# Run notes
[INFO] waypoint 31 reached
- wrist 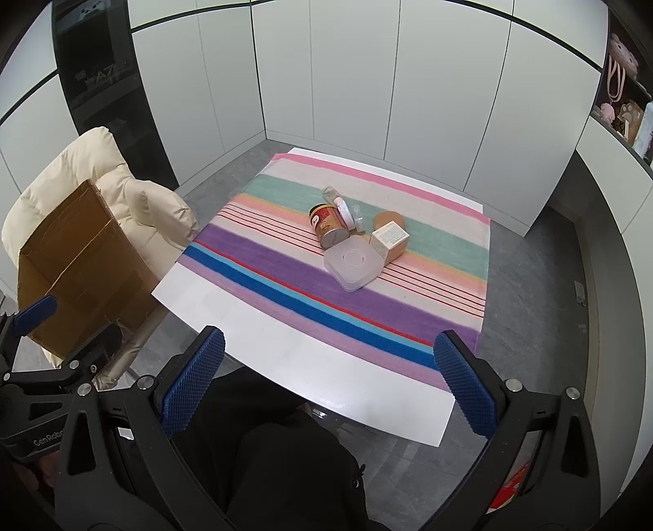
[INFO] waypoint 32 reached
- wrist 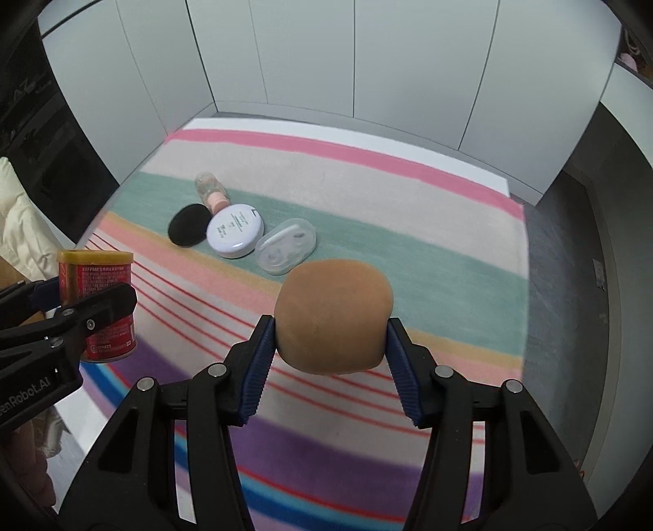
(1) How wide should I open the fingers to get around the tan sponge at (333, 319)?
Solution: around 5.4 cm
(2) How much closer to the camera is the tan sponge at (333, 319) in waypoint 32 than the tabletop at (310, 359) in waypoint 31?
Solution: 22.7 cm
